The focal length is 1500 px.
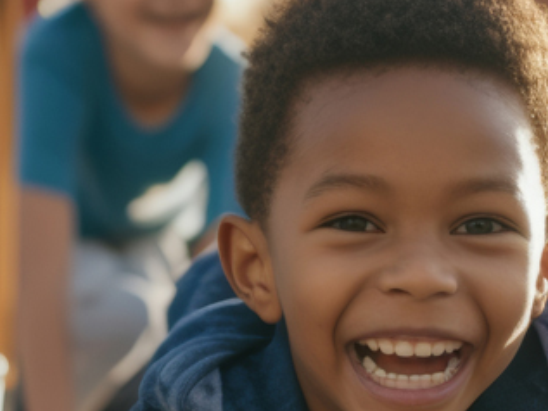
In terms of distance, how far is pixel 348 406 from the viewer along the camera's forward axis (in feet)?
3.93

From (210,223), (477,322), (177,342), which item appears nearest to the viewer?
(477,322)

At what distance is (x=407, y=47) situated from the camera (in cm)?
117

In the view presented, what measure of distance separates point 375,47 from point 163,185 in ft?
4.70

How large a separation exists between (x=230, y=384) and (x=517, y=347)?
24 cm

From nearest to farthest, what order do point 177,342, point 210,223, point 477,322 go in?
point 477,322 < point 177,342 < point 210,223

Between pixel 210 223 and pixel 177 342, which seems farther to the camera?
pixel 210 223

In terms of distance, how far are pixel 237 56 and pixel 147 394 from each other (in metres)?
1.28

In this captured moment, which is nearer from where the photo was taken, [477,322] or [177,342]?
[477,322]

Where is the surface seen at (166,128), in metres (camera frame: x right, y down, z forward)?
(-0.18, -0.13, 2.45)

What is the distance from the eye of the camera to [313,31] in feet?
3.95

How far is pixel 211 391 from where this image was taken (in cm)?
126

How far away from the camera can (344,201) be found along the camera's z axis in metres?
1.14

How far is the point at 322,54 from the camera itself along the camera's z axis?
1192mm

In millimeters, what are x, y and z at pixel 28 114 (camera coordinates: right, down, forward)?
(-375, -139, 2275)

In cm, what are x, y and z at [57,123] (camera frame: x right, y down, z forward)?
(-33, -13, 227)

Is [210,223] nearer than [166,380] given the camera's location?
No

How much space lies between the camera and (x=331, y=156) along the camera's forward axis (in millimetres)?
1157

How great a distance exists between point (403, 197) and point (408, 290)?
0.23 ft

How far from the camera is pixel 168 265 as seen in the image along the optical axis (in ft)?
8.69

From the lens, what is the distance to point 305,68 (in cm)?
120

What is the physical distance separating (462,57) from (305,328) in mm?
248

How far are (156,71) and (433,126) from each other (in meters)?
1.30
